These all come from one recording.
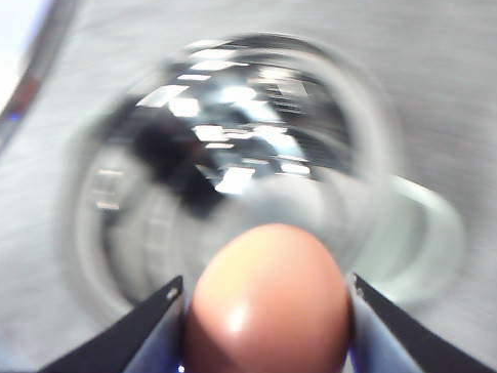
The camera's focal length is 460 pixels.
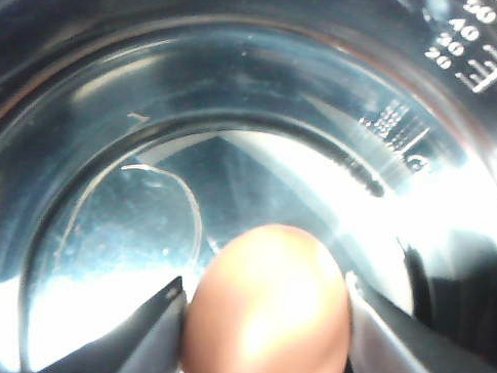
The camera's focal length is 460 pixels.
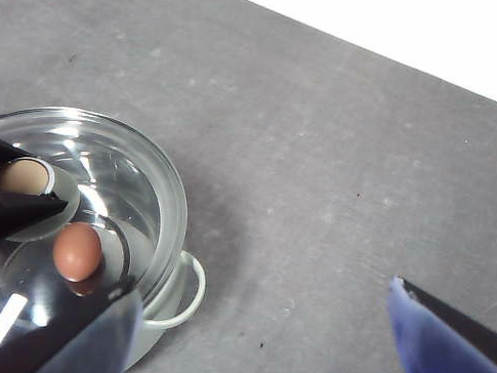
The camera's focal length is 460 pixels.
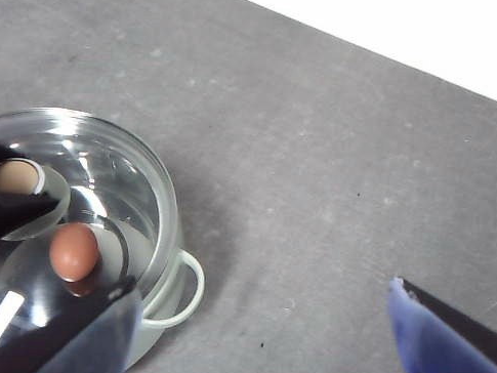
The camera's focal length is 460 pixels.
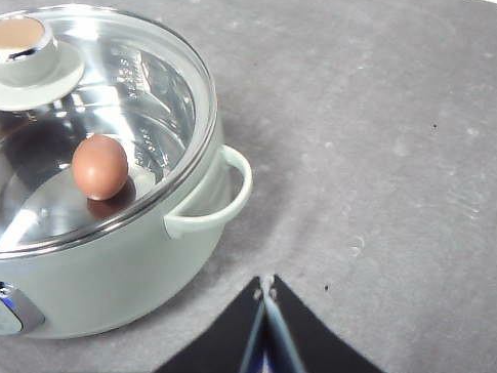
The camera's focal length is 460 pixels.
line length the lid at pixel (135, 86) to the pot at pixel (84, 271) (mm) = 192
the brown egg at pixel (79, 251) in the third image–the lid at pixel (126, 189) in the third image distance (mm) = 80
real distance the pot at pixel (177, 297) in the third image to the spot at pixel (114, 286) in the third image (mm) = 91
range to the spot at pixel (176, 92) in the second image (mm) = 164
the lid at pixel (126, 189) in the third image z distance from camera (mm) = 482
